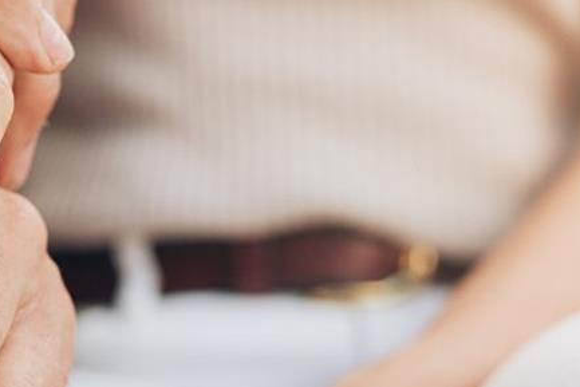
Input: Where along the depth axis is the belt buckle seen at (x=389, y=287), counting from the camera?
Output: Approx. 100.2 cm.
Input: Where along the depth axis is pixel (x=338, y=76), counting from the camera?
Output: Approx. 101.7 cm.
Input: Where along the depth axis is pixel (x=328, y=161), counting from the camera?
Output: Approx. 101.5 cm.
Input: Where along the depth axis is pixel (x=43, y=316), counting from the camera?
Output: Approx. 79.4 cm.
